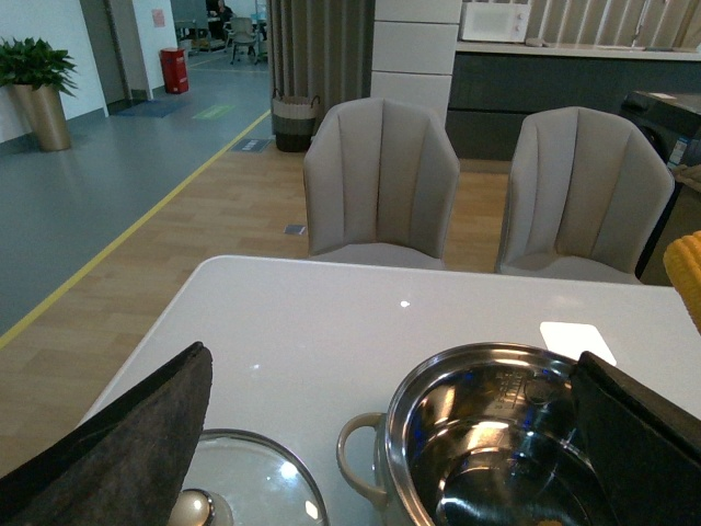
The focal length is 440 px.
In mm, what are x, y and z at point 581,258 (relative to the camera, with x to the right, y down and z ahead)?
(801, -41, 1504)

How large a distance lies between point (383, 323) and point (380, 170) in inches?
34.63

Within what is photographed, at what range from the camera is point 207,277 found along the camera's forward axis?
2.597 feet

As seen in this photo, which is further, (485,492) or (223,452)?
(223,452)

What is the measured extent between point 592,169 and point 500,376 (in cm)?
121.1

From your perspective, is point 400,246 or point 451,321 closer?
point 451,321

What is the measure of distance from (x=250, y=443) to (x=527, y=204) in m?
1.19

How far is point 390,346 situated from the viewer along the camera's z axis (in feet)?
2.12

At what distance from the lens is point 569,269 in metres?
1.44

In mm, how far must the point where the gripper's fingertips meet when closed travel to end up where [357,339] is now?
565

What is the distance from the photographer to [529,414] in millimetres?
419

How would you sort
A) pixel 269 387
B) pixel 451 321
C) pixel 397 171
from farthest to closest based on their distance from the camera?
1. pixel 397 171
2. pixel 451 321
3. pixel 269 387

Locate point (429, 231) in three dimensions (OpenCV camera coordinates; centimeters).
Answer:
(26.8, -12.7, 145.9)

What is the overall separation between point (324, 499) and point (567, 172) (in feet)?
4.31

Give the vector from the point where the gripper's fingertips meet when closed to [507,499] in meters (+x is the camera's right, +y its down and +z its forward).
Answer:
(0.138, 0.191, 0.300)

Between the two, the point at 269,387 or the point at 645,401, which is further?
the point at 269,387

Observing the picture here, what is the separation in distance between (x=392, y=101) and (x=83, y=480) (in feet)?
4.77

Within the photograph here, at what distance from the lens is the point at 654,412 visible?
7.8 centimetres

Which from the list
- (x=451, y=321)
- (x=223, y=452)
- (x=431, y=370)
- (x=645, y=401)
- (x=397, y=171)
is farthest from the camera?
(x=397, y=171)

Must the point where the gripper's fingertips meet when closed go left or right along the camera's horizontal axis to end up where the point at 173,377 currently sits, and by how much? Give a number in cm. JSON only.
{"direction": "left", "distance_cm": 4.3}

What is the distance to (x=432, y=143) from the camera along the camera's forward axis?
136.0cm

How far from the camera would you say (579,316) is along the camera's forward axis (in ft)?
2.38

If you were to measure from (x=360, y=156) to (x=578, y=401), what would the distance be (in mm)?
1392

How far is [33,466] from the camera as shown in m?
0.06

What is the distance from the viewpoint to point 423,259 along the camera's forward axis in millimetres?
1473

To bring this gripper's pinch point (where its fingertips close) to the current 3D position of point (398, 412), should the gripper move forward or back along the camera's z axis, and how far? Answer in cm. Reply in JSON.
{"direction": "forward", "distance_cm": 25.6}

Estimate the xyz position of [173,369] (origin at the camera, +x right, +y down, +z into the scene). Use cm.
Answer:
(-3.5, 2.0, 8.6)
